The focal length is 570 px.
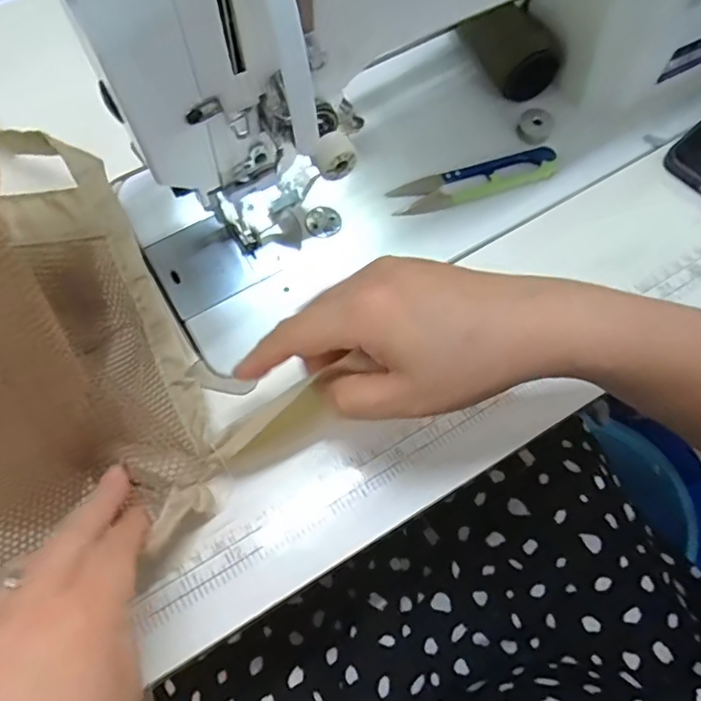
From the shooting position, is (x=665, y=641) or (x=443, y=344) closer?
(x=443, y=344)

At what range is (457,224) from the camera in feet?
1.32

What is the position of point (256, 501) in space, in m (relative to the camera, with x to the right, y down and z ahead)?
(-0.052, 0.084, 0.317)

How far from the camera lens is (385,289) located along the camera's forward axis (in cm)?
24.9

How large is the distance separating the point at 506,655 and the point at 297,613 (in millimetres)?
169

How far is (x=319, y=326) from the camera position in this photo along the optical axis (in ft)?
0.85

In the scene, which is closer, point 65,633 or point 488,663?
point 65,633

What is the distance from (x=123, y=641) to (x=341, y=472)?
137 mm

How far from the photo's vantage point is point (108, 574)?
8.87 inches

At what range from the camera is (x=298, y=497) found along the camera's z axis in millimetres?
318

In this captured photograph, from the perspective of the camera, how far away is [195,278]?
37.6 centimetres

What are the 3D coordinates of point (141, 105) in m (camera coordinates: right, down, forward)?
(-0.080, -0.094, 0.220)

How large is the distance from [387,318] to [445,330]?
25mm

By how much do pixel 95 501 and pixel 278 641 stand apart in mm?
254

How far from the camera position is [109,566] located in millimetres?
229

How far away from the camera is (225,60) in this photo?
8.74 inches

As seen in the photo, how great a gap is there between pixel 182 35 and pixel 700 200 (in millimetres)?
348

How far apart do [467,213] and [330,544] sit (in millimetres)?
240

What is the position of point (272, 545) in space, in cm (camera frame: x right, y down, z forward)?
(-4.2, 10.6, 31.0)

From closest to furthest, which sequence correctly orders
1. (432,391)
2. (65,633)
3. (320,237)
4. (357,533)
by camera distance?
(65,633) → (432,391) → (357,533) → (320,237)

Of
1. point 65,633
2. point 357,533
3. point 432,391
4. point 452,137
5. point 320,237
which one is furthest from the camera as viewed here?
point 452,137

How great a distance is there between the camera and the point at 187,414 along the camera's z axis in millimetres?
324
